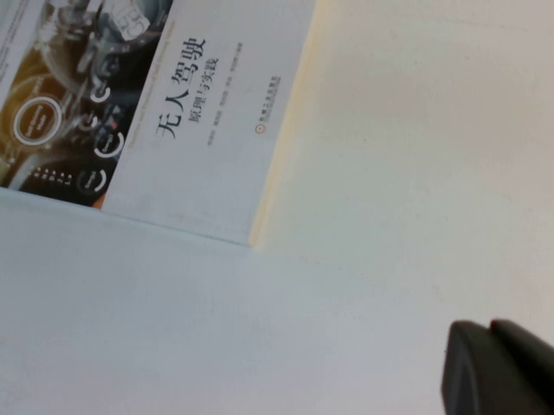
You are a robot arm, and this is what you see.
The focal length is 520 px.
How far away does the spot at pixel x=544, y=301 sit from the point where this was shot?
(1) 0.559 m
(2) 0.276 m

2

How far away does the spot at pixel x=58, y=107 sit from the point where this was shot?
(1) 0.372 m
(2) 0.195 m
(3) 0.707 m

1

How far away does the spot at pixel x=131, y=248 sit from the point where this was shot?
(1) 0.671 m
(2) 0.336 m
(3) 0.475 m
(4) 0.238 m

2

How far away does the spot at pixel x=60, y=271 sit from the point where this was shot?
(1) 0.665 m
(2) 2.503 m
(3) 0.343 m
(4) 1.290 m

3

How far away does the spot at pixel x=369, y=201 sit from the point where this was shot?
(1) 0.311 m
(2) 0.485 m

1

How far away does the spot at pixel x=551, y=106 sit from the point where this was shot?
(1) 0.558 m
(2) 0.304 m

2

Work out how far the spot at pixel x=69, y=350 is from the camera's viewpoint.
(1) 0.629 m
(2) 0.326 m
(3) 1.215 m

2

